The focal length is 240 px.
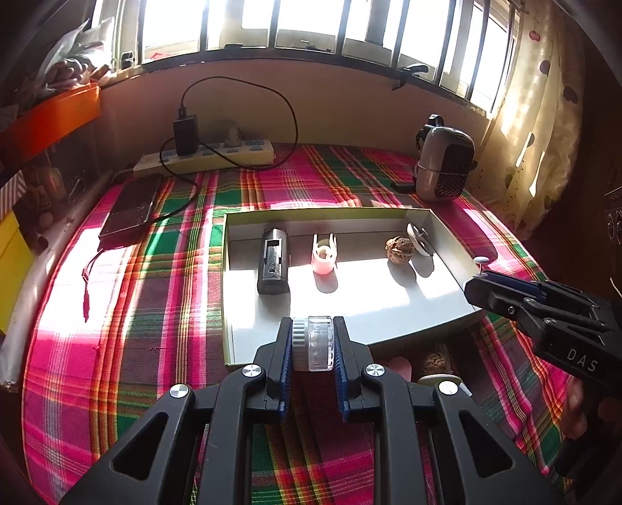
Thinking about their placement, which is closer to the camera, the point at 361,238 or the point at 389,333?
the point at 389,333

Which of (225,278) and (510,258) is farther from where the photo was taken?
(510,258)

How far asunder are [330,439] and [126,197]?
0.381 m

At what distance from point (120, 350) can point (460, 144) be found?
1.623 ft

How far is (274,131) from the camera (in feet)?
1.498

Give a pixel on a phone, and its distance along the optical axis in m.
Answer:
(130, 210), 0.243 m

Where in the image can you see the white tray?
(229, 295)

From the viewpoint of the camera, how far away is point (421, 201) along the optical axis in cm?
36.6

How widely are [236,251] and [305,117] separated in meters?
0.382

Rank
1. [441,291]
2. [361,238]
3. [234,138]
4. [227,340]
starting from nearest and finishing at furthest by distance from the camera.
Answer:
[227,340]
[441,291]
[361,238]
[234,138]

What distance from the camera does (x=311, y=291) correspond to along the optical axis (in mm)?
206

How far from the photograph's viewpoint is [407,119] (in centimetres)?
49.0

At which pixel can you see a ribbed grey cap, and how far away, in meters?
[300, 343], 0.103 meters

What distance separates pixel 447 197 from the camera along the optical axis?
1.180ft

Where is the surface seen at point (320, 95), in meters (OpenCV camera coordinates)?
(0.020, -0.357, 0.418)

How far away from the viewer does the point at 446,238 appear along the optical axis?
0.249m

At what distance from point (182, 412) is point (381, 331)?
0.541 feet

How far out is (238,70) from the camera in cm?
34.0

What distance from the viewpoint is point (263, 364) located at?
0.272 ft

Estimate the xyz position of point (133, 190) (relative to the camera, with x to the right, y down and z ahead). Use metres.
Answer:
(-0.273, -0.112, 0.281)
